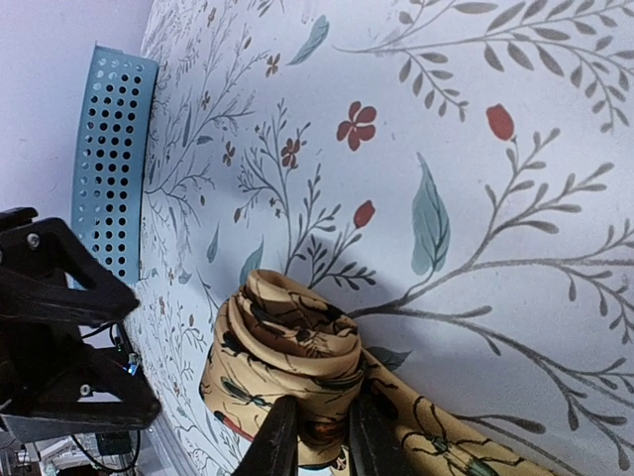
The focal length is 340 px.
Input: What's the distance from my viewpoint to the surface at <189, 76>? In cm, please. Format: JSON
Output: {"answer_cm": 24.1}
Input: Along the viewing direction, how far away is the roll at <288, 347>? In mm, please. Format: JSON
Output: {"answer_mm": 86}
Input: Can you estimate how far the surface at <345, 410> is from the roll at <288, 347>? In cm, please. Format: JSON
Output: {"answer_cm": 2.4}
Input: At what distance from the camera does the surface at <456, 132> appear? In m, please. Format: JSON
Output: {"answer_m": 0.079}
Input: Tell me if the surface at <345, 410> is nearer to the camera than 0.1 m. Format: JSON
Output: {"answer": true}
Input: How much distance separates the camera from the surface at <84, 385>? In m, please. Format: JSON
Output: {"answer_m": 0.133}
